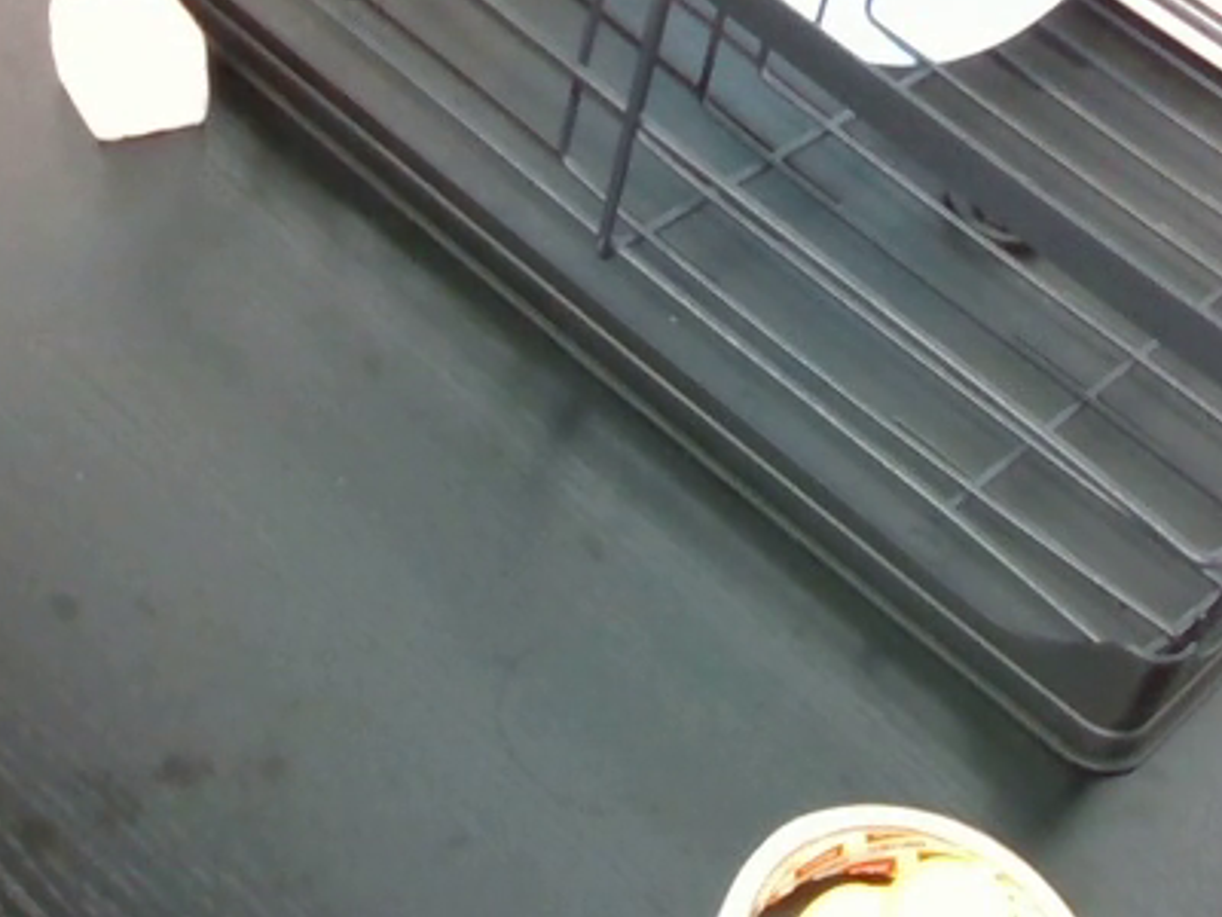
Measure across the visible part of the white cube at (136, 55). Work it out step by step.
True size ≈ 4.4 cm
Endpoints: (57, 71), (207, 42)
Apparent size = √((207 − 57)² + (71 − 42)²) = 153 px
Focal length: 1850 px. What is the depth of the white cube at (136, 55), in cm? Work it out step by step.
Distance from the camera = focal length × true size ÷ apparent size = 1850 × 4.4 ÷ 153 = 53.2 cm
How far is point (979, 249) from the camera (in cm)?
58.6
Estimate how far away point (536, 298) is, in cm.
53.8
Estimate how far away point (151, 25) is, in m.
0.547
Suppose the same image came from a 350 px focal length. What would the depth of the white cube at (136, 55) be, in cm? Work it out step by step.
Distance from the camera = focal length × true size ÷ apparent size = 350 × 4.4 ÷ 153 = 10.1 cm
